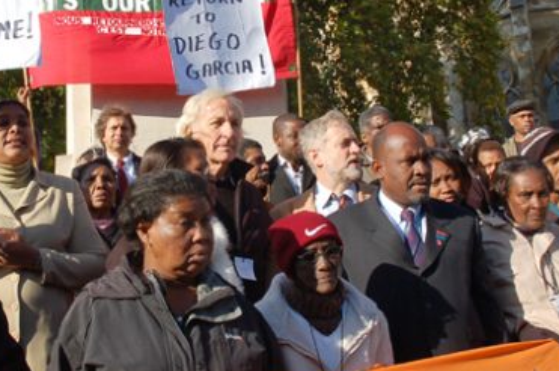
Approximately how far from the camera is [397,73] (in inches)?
702

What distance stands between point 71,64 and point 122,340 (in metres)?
6.09

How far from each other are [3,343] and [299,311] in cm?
113

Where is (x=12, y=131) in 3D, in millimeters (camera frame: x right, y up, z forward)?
(-1174, 235, 4777)

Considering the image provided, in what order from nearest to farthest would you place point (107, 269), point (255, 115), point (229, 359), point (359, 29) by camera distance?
1. point (229, 359)
2. point (107, 269)
3. point (255, 115)
4. point (359, 29)

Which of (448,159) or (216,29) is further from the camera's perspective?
(216,29)

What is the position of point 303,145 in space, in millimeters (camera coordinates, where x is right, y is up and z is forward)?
(124, 207, 5690)

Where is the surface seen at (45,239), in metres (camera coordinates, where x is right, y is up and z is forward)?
(-1.02, -0.23, 4.74)

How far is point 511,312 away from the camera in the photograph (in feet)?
16.4

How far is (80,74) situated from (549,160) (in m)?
4.10

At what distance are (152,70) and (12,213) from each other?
4.94m

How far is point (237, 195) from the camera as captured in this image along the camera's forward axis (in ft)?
17.3

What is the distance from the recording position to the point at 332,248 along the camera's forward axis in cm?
417

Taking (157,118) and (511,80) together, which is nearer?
(157,118)

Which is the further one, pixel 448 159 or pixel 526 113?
pixel 526 113

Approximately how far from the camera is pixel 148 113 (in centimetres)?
971

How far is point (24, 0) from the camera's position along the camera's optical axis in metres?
5.48

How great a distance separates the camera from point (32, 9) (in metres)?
5.47

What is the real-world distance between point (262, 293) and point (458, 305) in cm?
94

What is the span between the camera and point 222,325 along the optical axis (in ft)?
12.2

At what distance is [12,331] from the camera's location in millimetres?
4617

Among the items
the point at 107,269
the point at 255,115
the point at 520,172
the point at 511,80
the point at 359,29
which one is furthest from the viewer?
the point at 511,80

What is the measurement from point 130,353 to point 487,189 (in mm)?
4488
